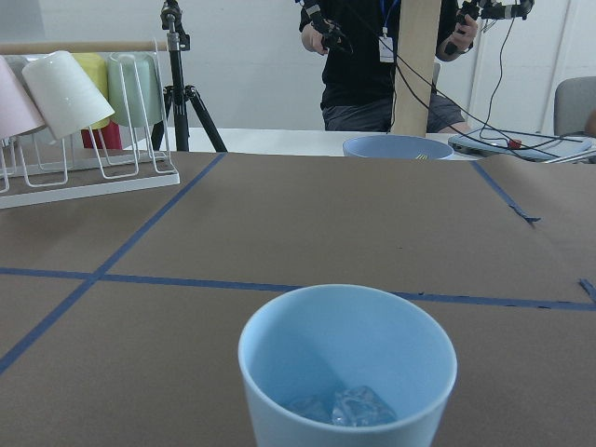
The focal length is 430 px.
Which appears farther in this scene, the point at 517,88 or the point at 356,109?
the point at 517,88

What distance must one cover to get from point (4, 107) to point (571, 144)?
1.168 meters

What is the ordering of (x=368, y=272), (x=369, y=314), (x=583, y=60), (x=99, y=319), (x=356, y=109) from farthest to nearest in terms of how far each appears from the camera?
(x=583, y=60) → (x=356, y=109) → (x=368, y=272) → (x=99, y=319) → (x=369, y=314)

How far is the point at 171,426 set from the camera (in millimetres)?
226

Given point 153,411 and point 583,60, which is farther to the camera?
point 583,60

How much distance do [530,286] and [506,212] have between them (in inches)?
6.38

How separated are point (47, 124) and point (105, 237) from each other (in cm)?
17.4

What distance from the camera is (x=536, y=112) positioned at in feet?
7.900

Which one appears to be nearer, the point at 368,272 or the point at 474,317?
the point at 474,317

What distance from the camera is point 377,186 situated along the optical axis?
22.41 inches

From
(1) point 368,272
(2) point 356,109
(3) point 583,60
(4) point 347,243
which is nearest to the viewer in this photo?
(1) point 368,272

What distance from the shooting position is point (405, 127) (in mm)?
1243

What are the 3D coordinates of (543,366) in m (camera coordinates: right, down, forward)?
(0.152, 0.087, 0.267)

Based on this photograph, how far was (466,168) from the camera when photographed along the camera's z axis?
64.9 cm

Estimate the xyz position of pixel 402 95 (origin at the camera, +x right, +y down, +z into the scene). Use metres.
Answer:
(0.291, -0.365, 1.210)

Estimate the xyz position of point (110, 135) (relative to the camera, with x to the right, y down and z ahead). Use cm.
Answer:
(-31.8, -15.3, 73.3)

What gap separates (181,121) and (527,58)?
2.173 meters

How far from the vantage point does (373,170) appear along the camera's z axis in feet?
2.077

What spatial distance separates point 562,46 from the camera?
7.398 ft

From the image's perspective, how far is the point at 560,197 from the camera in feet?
1.759

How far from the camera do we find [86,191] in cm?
52.9

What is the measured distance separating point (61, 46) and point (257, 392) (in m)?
0.526
